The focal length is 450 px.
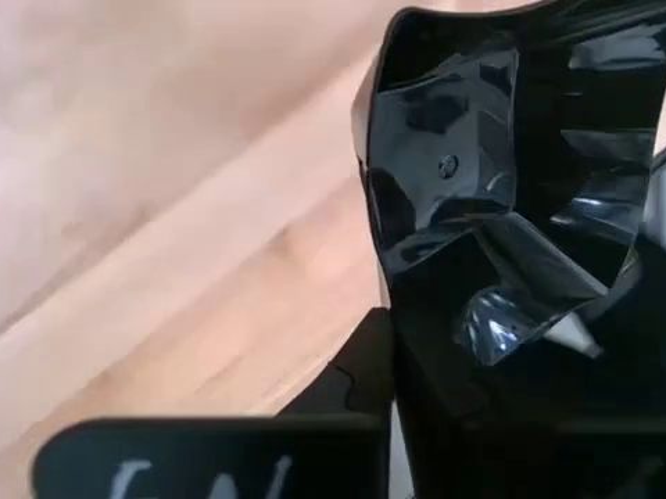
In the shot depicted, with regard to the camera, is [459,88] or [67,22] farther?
[67,22]

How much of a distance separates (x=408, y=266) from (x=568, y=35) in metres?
0.071

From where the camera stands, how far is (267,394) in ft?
0.930

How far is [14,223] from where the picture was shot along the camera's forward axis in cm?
18.8

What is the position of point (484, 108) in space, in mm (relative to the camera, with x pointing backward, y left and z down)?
(-121, -41, -38)

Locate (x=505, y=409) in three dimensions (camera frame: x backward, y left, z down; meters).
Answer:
(-0.059, -0.023, 0.022)

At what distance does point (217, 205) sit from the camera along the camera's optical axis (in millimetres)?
217

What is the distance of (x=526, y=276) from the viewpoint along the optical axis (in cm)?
12.8

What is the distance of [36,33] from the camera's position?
16.4 cm

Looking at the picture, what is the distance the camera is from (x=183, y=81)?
0.618 ft

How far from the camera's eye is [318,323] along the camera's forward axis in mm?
274

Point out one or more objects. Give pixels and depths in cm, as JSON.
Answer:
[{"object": "glossy black mini plate", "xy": [502, 208], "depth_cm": 13.1}]

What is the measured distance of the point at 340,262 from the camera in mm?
260

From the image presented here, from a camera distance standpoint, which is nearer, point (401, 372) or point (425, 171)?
point (401, 372)

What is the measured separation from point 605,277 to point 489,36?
0.076 metres

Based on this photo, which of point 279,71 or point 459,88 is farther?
point 279,71

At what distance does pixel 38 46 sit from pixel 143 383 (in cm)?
16.6

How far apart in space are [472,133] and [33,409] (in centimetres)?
24.2
